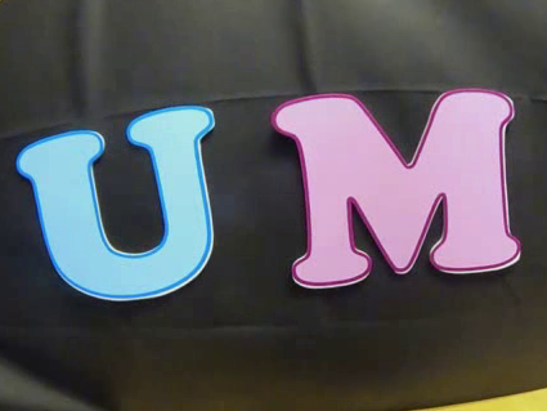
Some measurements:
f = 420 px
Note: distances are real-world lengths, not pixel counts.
<question>Say how far the spot at pixel (x=375, y=245) is from the spot at pixel (x=194, y=188).</question>
<answer>28.4 centimeters</answer>
<question>Distance of the spot at pixel (x=233, y=159) from the lens?</question>
<answer>60.2 centimeters</answer>
<question>Range to the spot at pixel (x=4, y=50)?</question>
<answer>59.9 centimeters</answer>
<question>Say the depth of the spot at pixel (x=254, y=303).</question>
<answer>62.3 centimeters</answer>
<question>Camera distance of the spot at pixel (x=469, y=0)?</question>
<answer>53.9 centimeters</answer>
<question>Say the depth of the spot at pixel (x=375, y=245).</question>
<answer>59.7 centimeters</answer>
<question>how far is it the spot at pixel (x=254, y=303) to the spot at pixel (x=4, y=50)</question>
<answer>69.4 centimeters</answer>
